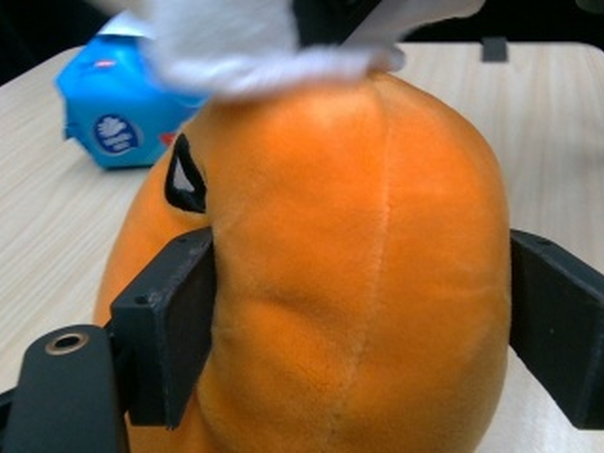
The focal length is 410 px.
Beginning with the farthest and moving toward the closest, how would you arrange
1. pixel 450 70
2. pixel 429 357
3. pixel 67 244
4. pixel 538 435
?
1. pixel 450 70
2. pixel 67 244
3. pixel 538 435
4. pixel 429 357

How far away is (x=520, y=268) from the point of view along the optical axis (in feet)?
0.279

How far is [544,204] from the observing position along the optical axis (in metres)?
0.212

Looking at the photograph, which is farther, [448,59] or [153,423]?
[448,59]

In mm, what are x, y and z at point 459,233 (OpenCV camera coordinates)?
(28, 1, 70)

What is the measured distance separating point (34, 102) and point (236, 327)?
1.508ft

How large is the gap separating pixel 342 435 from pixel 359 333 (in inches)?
0.67

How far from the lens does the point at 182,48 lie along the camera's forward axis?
7.7 cm

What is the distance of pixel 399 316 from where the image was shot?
0.067 metres

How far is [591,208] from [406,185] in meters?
0.190

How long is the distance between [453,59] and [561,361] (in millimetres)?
333

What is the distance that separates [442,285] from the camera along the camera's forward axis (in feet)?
0.225

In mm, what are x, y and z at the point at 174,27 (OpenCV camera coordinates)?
(-23, -36, 76)

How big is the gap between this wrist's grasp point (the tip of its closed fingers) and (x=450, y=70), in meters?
0.281

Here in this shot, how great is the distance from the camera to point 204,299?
0.080 meters

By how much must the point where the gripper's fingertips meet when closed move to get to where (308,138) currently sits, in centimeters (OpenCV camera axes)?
(-1.3, -2.6, -2.9)

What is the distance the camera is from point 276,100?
0.087 m

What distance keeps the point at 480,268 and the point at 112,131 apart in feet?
0.870

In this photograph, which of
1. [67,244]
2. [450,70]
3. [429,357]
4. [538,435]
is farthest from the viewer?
[450,70]

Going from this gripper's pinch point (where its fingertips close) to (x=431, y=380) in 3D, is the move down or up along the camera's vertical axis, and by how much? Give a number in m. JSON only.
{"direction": "down", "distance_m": 0.018}

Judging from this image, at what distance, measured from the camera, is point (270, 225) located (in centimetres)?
7.2

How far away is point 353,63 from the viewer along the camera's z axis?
9.1 cm

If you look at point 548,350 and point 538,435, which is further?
point 538,435

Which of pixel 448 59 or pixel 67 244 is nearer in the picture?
pixel 67 244

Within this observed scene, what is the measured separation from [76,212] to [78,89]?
7.9 centimetres

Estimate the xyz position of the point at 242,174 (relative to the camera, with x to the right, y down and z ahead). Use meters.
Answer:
(-0.013, -0.011, 0.091)

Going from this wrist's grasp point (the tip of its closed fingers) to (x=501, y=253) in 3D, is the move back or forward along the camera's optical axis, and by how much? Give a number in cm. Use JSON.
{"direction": "back", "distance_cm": 3.7}
